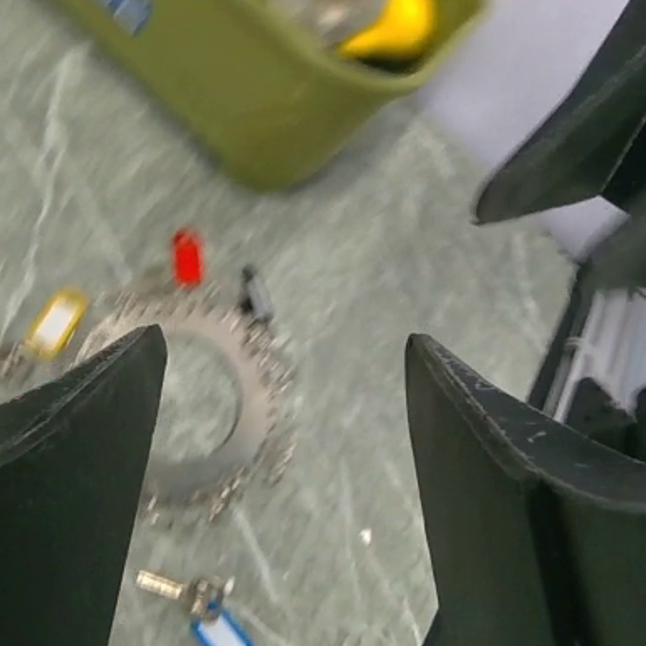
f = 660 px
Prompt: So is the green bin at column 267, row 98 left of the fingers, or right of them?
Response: Left, judging by the image.

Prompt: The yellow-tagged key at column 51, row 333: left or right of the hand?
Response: Looks like left.

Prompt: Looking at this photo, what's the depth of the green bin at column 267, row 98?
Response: Estimated at 0.444 m.

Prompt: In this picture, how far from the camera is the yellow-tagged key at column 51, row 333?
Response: I'd say 0.408 m.

